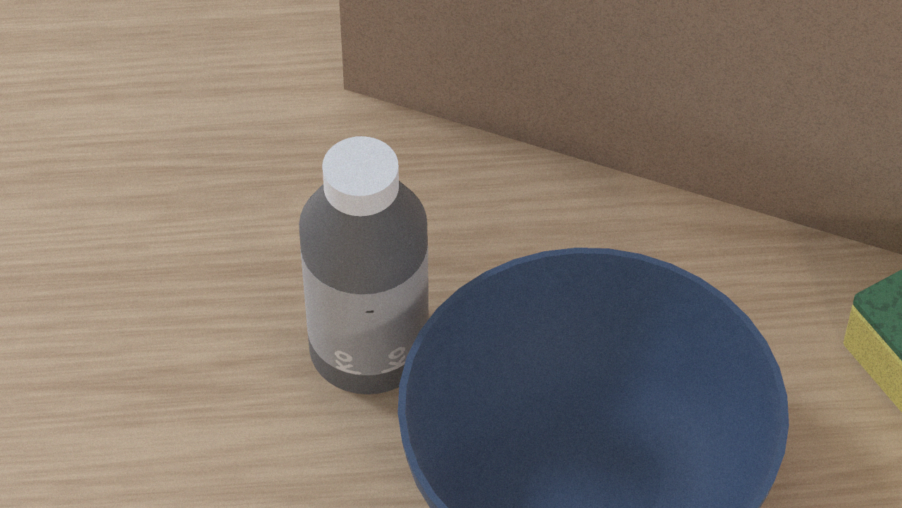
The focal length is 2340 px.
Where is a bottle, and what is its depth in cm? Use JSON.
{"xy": [363, 268], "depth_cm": 93.6}
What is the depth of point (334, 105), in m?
1.104
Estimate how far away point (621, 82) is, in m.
1.032
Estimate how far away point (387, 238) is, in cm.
93.4
